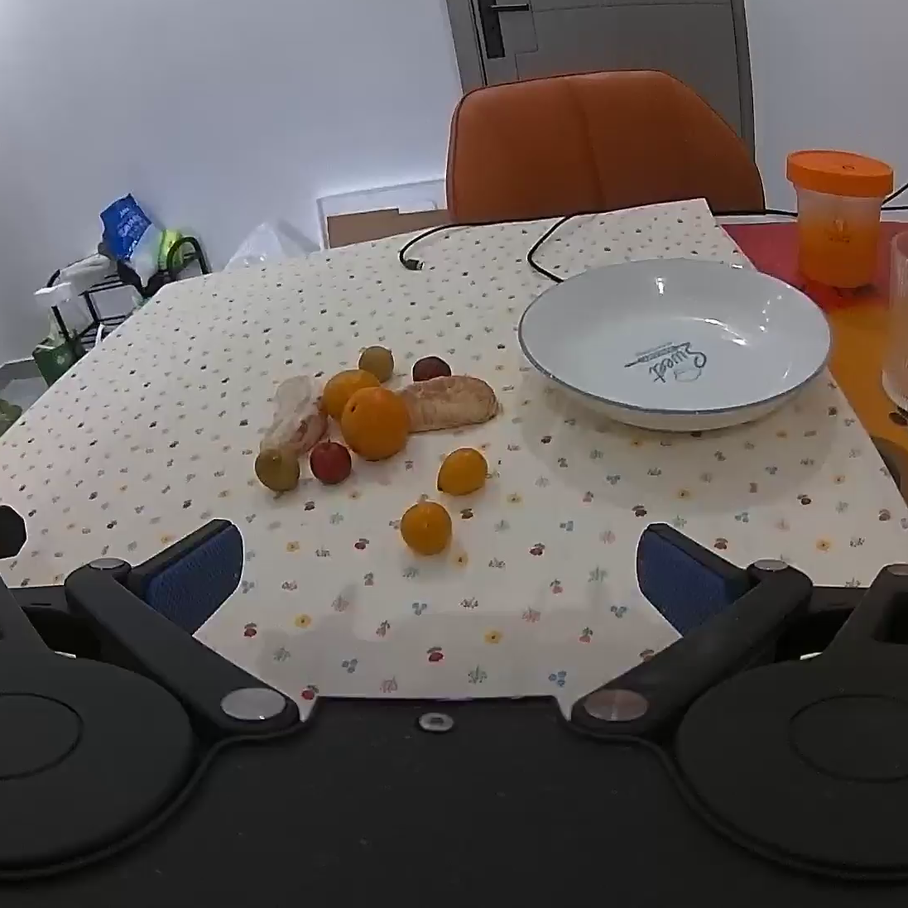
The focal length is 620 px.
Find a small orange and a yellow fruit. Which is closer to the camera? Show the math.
Small orange: at (375, 420), depth: about 34.7 cm
Yellow fruit: at (347, 382), depth: about 38.6 cm
Compare the depths: 34.7 < 38.6
Answer: small orange
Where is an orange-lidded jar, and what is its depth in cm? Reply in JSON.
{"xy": [839, 189], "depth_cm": 40.1}
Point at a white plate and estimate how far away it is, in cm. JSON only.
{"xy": [665, 342], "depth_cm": 40.8}
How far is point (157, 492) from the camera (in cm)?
37.0
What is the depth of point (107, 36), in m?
1.63
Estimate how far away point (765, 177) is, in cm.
159.1
